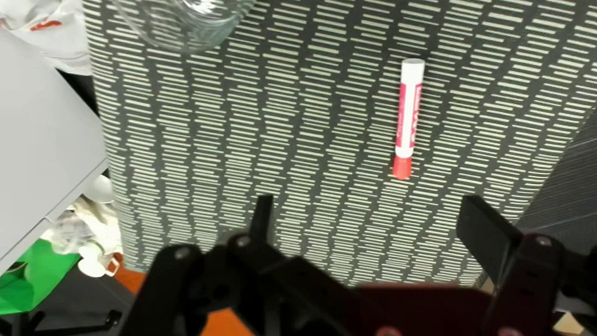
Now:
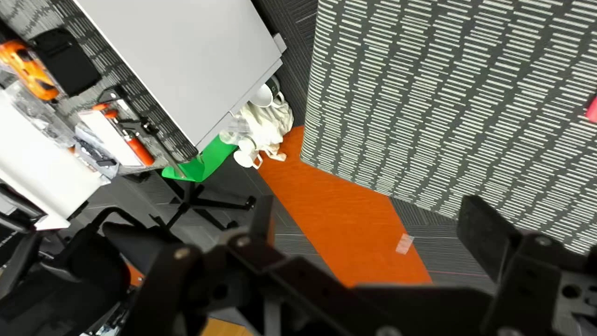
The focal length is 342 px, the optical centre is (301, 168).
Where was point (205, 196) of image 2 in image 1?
[49, 325]
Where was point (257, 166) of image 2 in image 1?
[112, 272]
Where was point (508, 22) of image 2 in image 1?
[298, 91]
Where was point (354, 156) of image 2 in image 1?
hidden
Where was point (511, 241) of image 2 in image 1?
on the gripper
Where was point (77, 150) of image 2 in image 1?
out of view
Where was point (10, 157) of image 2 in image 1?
out of view
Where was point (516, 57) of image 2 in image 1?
[316, 125]
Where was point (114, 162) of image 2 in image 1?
out of view
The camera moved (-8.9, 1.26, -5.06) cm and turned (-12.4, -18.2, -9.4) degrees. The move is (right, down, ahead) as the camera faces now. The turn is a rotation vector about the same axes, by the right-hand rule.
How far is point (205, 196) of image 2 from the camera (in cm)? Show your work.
In image 1: (49, 325)
Lens distortion: small
With the camera's turn undone = (49, 325) rotated by (12.4, 18.2, 9.4) degrees = (186, 200)
Disparity in x = 186 − 205 = -19 px
Pixels from centre = 186 − 301 = -115 px
Depth = (focal length × move right − pixels from centre × move ahead) ÷ disparity = (342 × (-8.9) − (-115) × (-5.06)) ÷ (-19) = (-3043.8 − 581.9) ÷ (-19) = -3625.7 ÷ (-19) = 190.8 cm
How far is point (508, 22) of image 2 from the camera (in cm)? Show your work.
In image 1: (298, 91)
Lens distortion: small
With the camera's turn undone = (298, 91) rotated by (12.4, 18.2, 9.4) degrees = (436, 11)
Disparity in x = 436 − 508 = -72 px
Pixels from centre = 436 − 301 = 135 px
Depth = (focal length × move right − pixels from centre × move ahead) ÷ disparity = (342 × (-8.9) − 135 × (-5.06)) ÷ (-72) = (-3043.8 − (-683.1)) ÷ (-72) = -2360.7 ÷ (-72) = 32.8 cm
